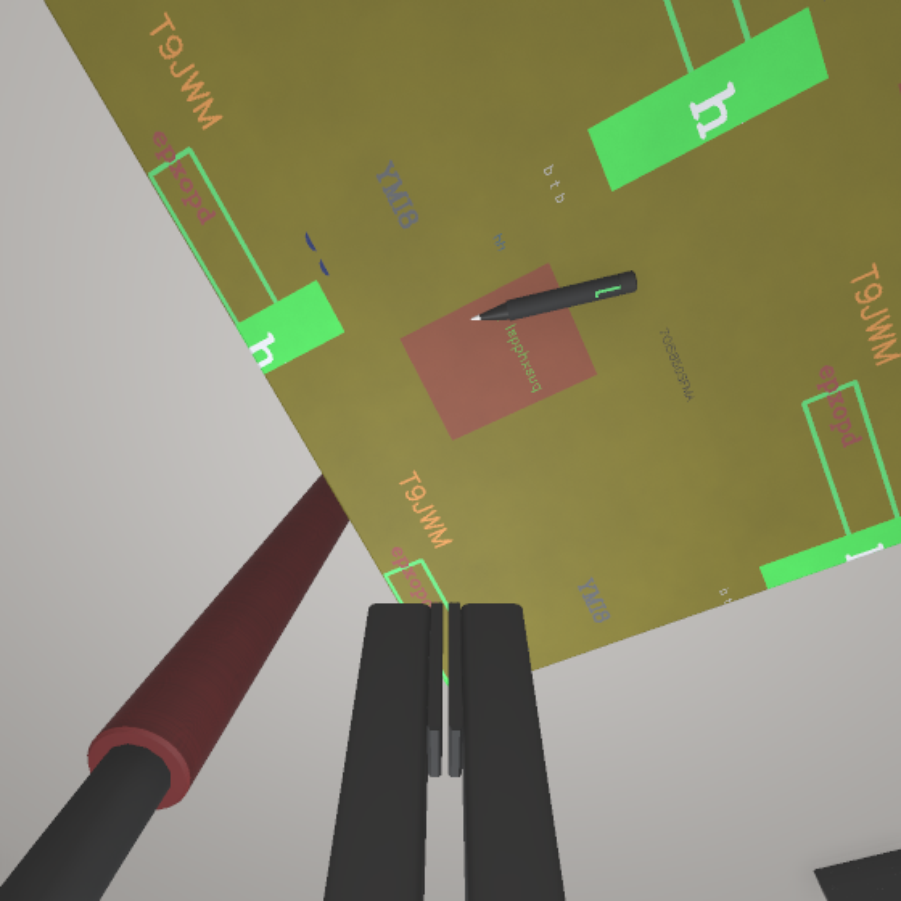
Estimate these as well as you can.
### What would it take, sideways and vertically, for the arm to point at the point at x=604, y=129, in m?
right by 0.088, up by 0.065

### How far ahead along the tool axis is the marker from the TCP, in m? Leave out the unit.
0.266

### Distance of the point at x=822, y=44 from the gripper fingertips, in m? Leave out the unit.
0.371

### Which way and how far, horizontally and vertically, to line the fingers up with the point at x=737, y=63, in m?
right by 0.156, up by 0.096

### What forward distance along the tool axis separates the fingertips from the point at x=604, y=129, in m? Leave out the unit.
0.297

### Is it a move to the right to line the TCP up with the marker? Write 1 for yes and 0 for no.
1

